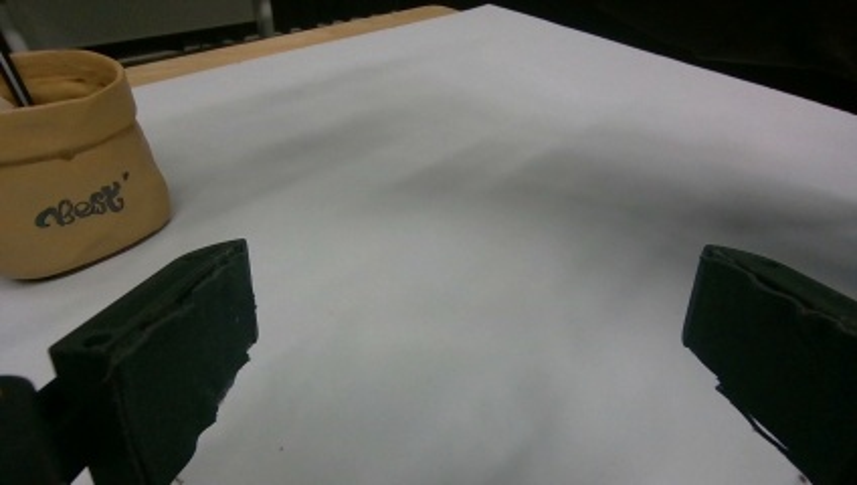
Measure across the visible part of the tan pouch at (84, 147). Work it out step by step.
True size: about 10.1 cm
Opposite edges: (84, 51), (84, 263)
Apparent size = 263 - 51 = 212 px
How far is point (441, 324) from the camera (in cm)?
20.1
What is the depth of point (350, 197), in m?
0.27
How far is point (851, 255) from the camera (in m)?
0.27
